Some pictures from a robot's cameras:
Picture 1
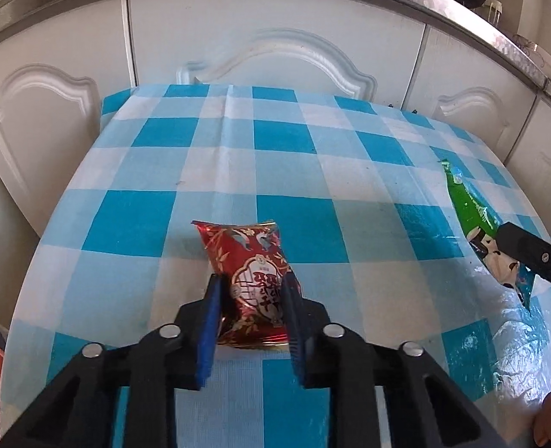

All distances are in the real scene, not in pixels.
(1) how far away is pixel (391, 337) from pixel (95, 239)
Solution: About 19.0 cm
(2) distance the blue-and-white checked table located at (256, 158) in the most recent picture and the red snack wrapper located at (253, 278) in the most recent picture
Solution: About 12.6 cm
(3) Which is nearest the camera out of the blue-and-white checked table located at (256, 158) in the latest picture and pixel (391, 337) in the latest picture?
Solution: Pixel (391, 337) in the latest picture
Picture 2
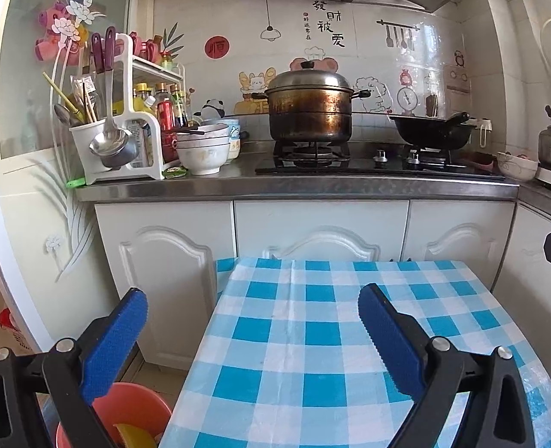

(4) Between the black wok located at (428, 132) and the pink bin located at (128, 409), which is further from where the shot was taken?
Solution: The black wok
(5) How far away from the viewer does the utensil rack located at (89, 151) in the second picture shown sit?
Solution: About 47.9 cm
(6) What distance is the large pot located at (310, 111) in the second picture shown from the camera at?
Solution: About 64.6 cm
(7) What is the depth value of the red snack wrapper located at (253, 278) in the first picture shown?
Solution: About 11.6 cm
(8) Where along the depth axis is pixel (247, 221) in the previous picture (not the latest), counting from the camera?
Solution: About 16.9 cm
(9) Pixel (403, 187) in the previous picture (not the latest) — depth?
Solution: About 22.1 cm
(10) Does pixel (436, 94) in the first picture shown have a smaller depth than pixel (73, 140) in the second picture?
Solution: Yes
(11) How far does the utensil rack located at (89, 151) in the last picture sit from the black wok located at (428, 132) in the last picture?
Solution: About 92.4 cm
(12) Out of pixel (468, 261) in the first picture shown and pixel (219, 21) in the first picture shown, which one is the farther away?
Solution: Pixel (219, 21) in the first picture shown
